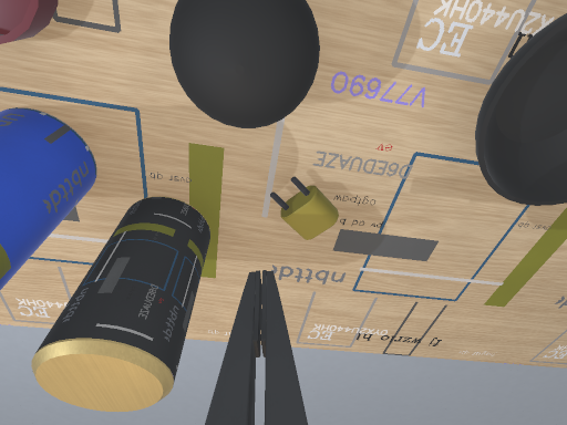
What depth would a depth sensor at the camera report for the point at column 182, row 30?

12.3 centimeters.

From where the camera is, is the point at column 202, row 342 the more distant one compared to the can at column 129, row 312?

Yes.

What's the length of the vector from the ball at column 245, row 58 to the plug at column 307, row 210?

11.9 centimeters.

